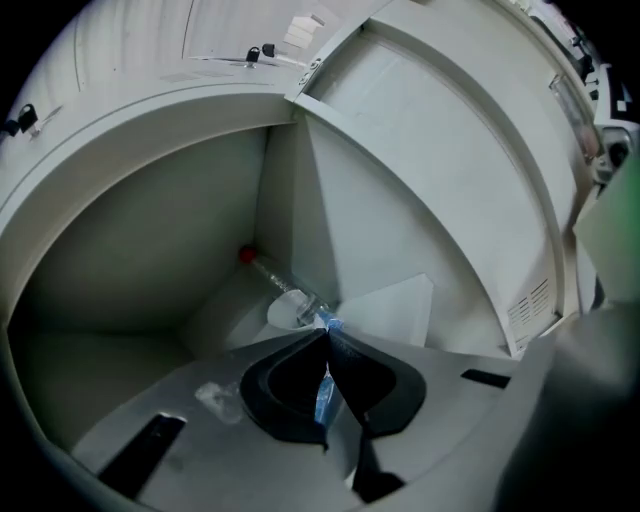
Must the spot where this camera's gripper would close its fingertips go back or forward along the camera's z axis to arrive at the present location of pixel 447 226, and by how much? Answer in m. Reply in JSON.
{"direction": "back", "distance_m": 0.020}

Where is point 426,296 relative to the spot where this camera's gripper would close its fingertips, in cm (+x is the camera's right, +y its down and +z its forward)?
(9.9, -1.1, 2.6)

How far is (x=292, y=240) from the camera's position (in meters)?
0.247

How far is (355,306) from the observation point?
23.4cm

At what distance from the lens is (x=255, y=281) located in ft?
1.170

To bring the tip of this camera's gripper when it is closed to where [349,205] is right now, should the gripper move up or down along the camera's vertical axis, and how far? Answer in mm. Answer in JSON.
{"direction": "up", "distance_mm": 106}

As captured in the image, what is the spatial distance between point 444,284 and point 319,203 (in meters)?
0.173

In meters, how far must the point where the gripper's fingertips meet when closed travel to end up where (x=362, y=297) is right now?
0.139

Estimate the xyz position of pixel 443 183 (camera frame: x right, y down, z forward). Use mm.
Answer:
(94, -56, 92)

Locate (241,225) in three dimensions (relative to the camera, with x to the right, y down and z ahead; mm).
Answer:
(-138, -51, 236)

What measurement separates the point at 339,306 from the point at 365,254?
0.149 metres

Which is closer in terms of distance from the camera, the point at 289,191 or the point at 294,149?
the point at 294,149

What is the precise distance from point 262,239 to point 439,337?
1.256 ft

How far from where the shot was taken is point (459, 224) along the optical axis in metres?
0.100

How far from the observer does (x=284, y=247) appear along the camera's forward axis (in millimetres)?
276

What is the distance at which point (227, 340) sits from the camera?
0.290 m

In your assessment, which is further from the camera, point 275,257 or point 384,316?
point 275,257

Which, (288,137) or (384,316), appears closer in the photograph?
(288,137)

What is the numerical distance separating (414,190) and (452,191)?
0.131 ft

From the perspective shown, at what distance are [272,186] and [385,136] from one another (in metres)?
0.152

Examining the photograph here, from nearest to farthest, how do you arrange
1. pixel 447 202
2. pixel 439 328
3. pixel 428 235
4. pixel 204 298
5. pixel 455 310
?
pixel 447 202
pixel 428 235
pixel 455 310
pixel 439 328
pixel 204 298

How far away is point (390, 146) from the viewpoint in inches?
3.75

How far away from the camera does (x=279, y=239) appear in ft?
0.878

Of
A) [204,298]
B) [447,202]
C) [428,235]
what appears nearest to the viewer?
[447,202]

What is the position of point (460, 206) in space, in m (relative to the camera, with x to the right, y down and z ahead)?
(0.111, -0.040, 0.094)

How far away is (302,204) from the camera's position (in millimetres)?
186

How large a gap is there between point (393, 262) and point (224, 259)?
29.1cm
